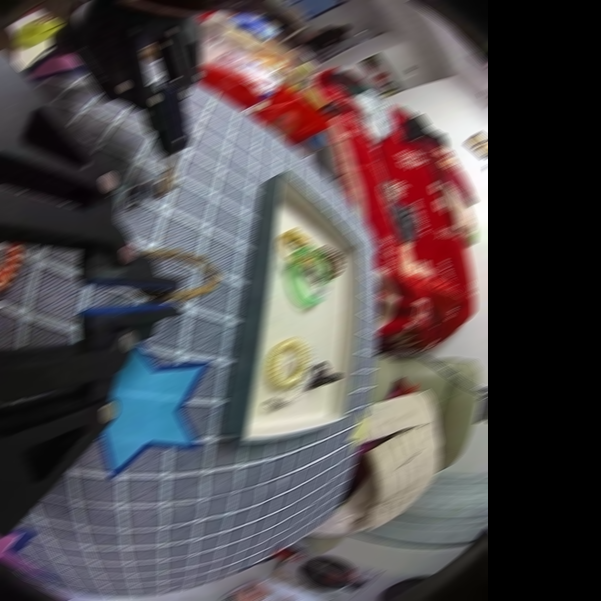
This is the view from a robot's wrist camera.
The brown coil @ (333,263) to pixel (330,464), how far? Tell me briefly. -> Roughly 36.8 cm in a straight line.
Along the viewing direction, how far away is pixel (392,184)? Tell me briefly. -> Close to 136.7 cm.
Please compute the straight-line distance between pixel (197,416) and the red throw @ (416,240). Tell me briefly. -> About 174.1 cm apart.
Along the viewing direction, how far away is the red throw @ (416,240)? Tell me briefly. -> The depth is 120.6 cm.
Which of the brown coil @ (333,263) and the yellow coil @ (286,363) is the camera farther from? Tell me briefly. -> It would be the brown coil.
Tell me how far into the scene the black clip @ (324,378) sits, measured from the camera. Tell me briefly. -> Estimated at 26.9 cm.
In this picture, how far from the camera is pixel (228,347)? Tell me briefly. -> About 21.5 cm from the camera.
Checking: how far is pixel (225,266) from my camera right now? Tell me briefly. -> Maybe 22.3 cm.
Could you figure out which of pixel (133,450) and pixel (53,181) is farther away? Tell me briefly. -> The farther one is pixel (133,450).
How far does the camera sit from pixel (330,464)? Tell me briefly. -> It's about 31.5 cm away.
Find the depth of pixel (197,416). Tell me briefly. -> Approximately 18.5 cm.
